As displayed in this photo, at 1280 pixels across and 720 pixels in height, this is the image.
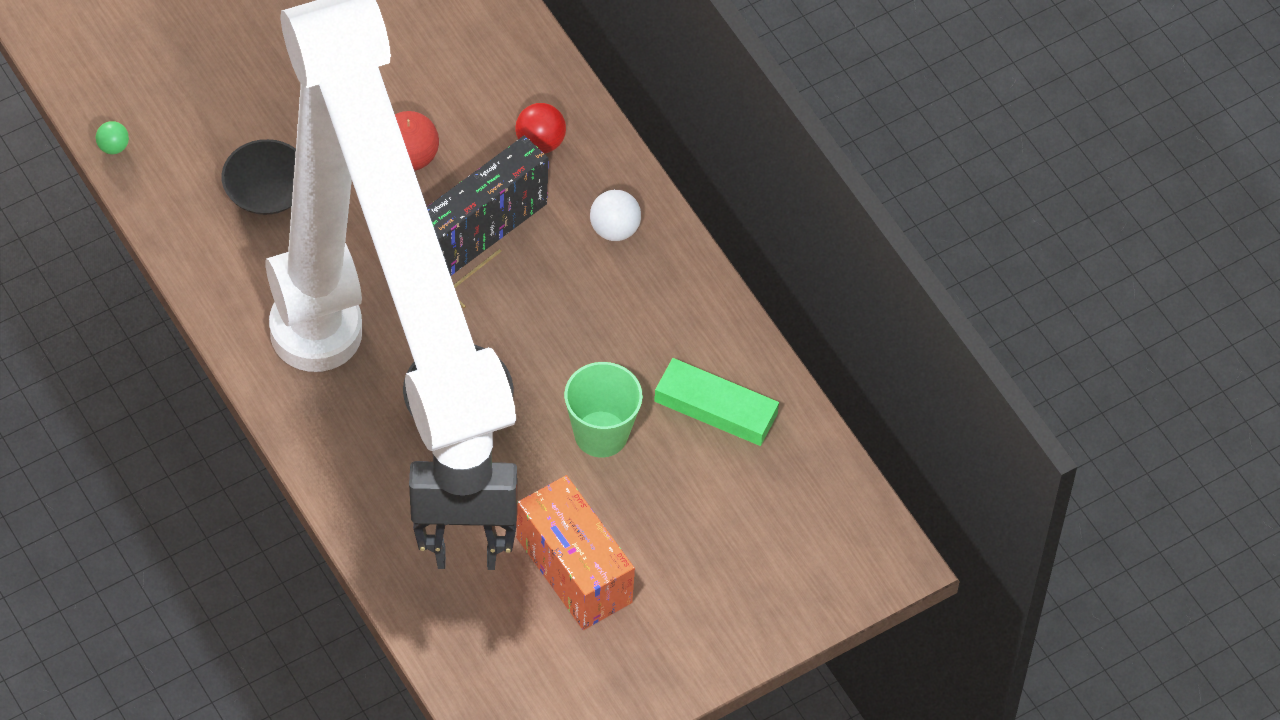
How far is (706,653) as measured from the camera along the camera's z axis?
4590mm

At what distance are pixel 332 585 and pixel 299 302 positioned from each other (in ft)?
3.180

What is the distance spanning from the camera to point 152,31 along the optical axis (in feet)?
16.323

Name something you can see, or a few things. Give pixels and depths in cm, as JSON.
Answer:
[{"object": "ball", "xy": [542, 126], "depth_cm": 486.4}]

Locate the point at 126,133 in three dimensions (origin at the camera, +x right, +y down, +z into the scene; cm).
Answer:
(-57.2, -25.2, 487.0)

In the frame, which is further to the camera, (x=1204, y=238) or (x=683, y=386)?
(x=1204, y=238)

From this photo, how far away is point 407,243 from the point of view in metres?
4.082

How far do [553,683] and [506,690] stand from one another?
0.050 m

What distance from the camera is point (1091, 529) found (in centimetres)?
563.1

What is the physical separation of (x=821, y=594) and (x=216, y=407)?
129.6 cm

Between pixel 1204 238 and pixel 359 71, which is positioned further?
pixel 1204 238

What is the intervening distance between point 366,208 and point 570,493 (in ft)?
1.967

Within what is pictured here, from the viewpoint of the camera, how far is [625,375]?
4673 mm

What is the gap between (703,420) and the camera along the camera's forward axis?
4.732 metres

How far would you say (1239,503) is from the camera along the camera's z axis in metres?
5.659

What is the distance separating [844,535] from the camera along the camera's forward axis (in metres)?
4.669

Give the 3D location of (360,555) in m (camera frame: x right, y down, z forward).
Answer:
(-0.296, 0.207, 4.635)
